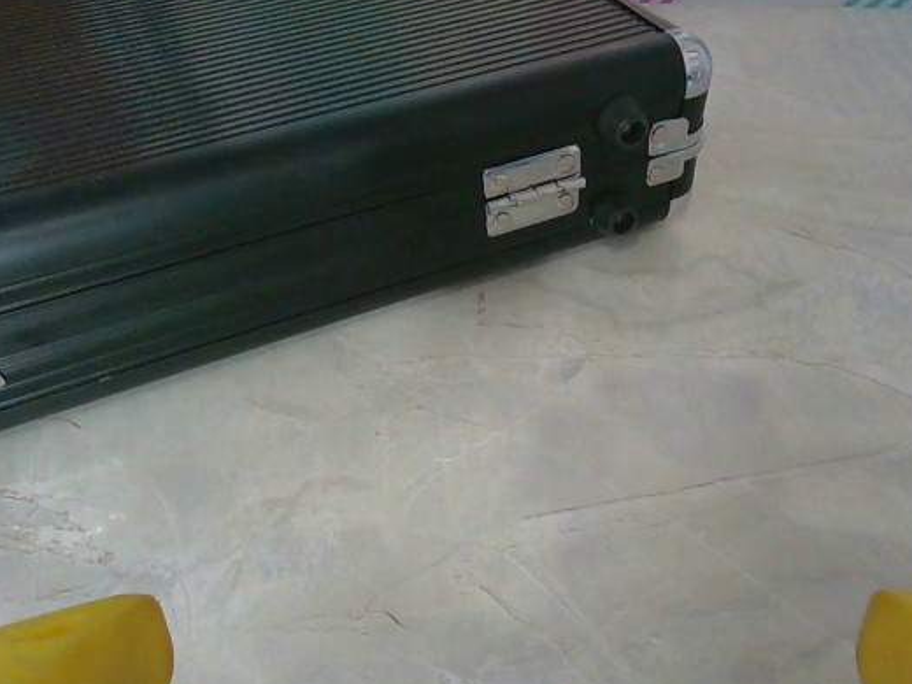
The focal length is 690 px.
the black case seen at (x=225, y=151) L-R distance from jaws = left by 7.3 centimetres
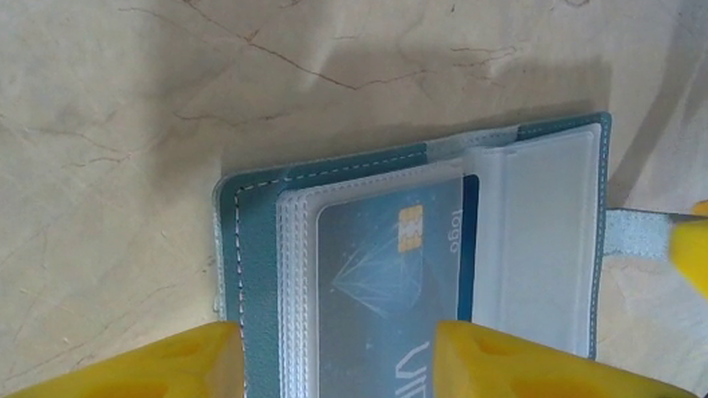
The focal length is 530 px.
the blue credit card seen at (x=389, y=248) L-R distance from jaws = right by 1.3 centimetres
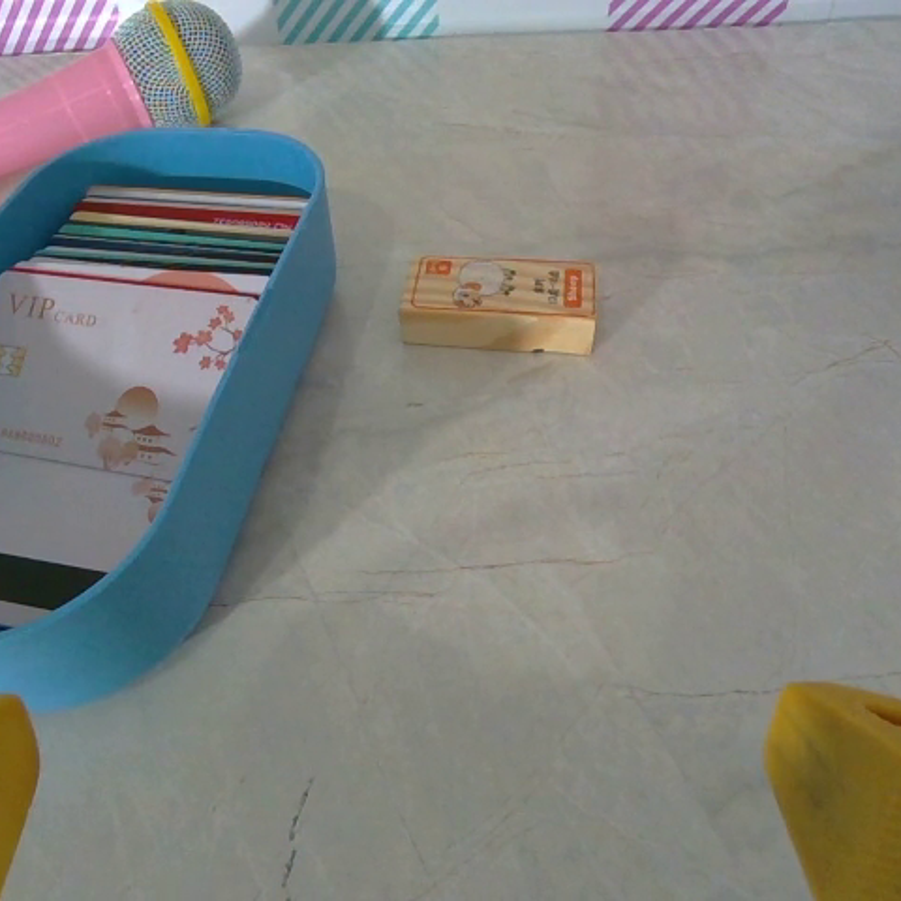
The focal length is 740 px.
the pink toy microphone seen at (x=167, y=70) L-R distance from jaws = left by 9.6 centimetres
